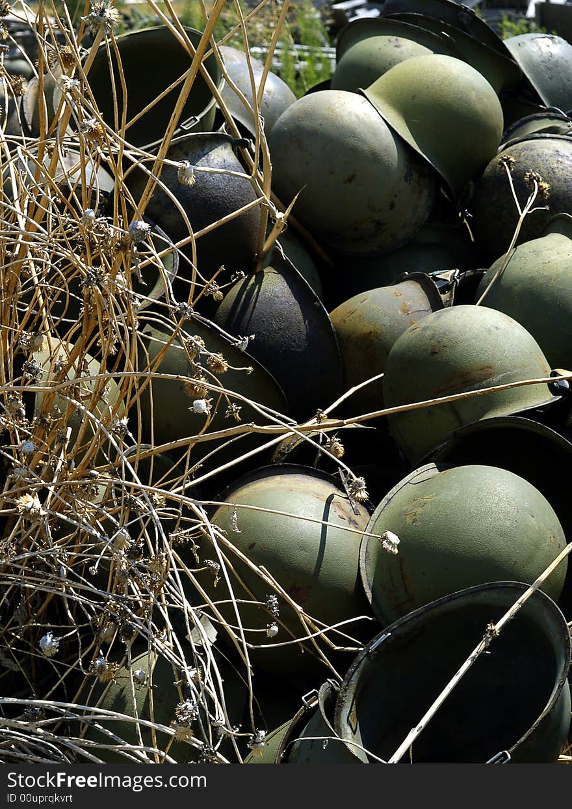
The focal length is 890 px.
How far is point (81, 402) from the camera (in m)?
2.51
